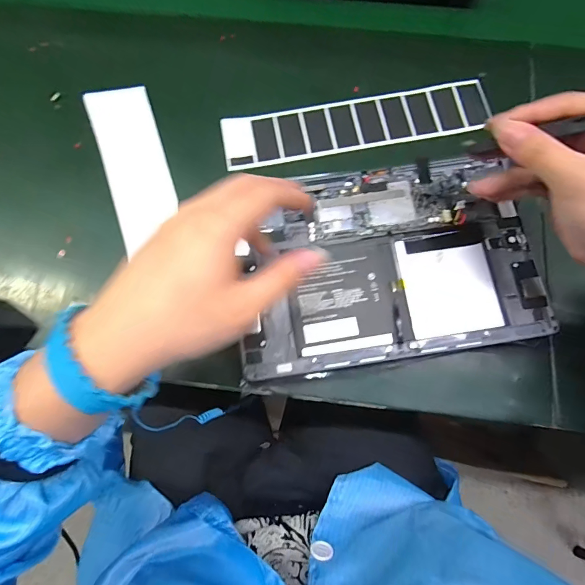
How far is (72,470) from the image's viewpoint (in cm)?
23.6

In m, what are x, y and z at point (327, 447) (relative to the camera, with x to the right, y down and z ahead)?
(0.043, 0.189, 0.459)

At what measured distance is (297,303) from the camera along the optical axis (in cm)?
31.0

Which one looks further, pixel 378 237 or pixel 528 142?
pixel 378 237

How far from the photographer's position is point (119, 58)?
1.339 feet

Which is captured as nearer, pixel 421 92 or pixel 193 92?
pixel 421 92

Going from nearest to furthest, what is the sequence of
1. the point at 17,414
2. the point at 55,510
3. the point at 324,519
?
the point at 17,414, the point at 55,510, the point at 324,519

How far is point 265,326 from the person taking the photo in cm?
30.7

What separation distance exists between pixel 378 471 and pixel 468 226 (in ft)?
0.880

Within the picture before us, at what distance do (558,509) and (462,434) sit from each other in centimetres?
49.6

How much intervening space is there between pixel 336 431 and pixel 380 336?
0.216 metres

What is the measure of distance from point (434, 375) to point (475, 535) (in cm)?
11.9

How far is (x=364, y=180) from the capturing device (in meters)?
0.336

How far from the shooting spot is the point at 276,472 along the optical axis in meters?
0.443

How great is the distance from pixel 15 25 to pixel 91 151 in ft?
0.642

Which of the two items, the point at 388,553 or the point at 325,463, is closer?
the point at 388,553

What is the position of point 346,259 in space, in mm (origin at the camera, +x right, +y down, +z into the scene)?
(46, -28, 320)

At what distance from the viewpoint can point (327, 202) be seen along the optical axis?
33.2cm

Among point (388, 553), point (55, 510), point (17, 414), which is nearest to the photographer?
point (17, 414)

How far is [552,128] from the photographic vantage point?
9.24 inches

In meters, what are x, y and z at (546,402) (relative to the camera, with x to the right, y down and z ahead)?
(0.214, 0.093, 0.316)

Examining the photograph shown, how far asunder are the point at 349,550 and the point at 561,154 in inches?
13.32

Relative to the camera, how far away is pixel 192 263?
193 millimetres
